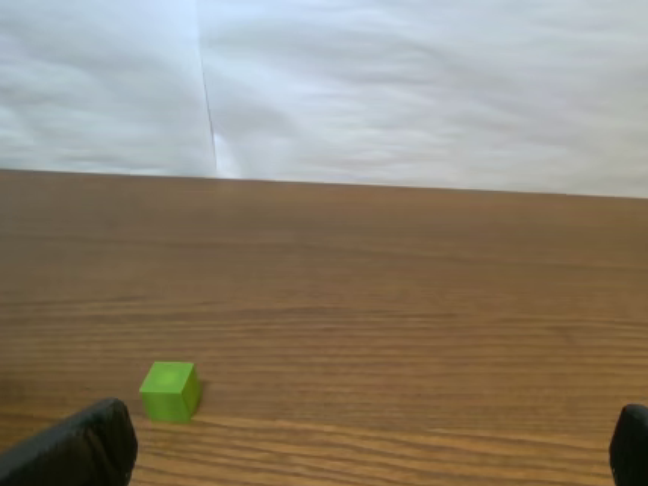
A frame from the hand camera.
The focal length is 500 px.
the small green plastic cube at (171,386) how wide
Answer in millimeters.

36 mm

